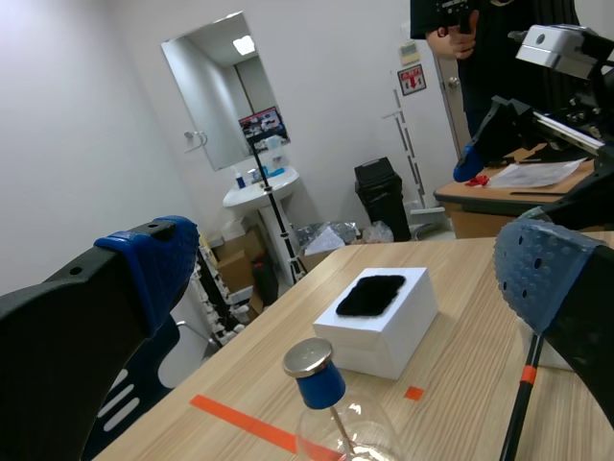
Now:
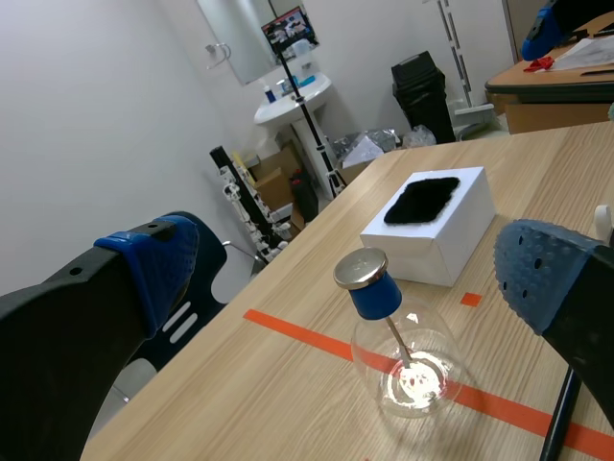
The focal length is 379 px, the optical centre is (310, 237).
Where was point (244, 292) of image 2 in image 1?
[193, 376]
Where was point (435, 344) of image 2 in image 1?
[378, 438]
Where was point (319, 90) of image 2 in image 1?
[287, 182]
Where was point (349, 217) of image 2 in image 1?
[305, 305]
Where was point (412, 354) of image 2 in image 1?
[355, 448]
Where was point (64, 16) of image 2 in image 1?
[53, 95]
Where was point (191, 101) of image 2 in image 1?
[163, 180]
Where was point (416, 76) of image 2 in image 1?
[377, 177]
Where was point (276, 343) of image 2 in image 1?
[221, 433]
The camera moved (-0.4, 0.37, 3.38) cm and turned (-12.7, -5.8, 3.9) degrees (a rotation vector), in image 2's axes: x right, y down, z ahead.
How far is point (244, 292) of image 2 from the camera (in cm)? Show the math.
In image 1: (193, 376)
Lens distortion: small
Without the rotation = (193, 376) rotated by (12.7, 5.8, -3.9) degrees = (245, 290)
Parallax in y = 290 − 292 = -2 px, too small to triangulate
Depth ≈ 66.7 cm
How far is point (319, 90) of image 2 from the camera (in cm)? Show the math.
In image 1: (287, 182)
Lens distortion: small
Without the rotation = (287, 182) rotated by (12.7, 5.8, -3.9) degrees = (318, 92)
Parallax in y = 92 − 90 = 2 px, too small to triangulate
Depth ≈ 219.9 cm
